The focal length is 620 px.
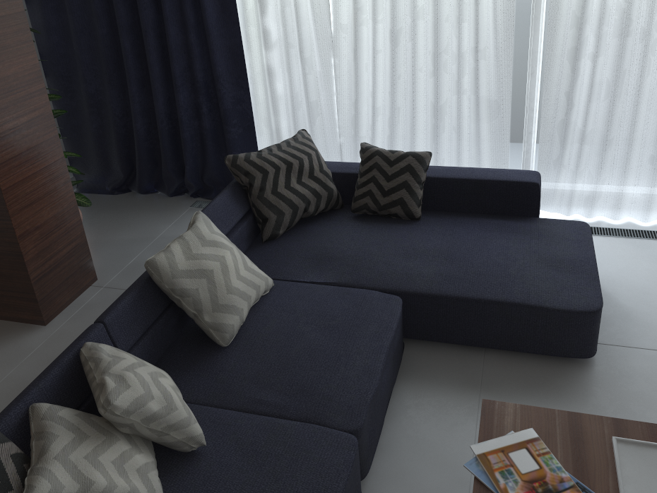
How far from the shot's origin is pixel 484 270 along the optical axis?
2.91m

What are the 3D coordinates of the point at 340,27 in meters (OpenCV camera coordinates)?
(0.07, -1.37, 3.82)

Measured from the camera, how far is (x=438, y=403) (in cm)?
265

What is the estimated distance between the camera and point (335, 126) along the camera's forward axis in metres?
4.15

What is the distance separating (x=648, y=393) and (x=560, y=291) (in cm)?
52

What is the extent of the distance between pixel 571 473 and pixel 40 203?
8.90ft

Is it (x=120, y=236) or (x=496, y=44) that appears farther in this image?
(x=120, y=236)

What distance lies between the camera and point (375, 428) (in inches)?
93.3

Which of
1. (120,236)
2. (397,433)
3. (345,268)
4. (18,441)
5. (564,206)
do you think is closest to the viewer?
(18,441)

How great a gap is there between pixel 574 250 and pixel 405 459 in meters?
1.34

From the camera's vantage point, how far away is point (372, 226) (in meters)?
3.34

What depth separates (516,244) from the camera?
122 inches

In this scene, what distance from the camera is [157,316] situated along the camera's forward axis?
2539mm

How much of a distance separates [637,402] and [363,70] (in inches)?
95.8

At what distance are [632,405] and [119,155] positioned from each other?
375 centimetres

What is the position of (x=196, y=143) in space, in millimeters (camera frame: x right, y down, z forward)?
(-953, -744, 4481)

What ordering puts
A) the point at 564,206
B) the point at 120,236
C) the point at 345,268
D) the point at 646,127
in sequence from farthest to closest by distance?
the point at 120,236
the point at 564,206
the point at 646,127
the point at 345,268

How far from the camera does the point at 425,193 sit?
3.49 m

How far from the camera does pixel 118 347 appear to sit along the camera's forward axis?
7.64 ft

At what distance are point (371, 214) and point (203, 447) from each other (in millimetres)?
1702

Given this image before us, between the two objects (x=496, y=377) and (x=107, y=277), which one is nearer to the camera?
(x=496, y=377)

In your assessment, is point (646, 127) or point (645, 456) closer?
point (645, 456)

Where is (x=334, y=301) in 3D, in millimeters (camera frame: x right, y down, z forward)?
(27, 243, 2790)
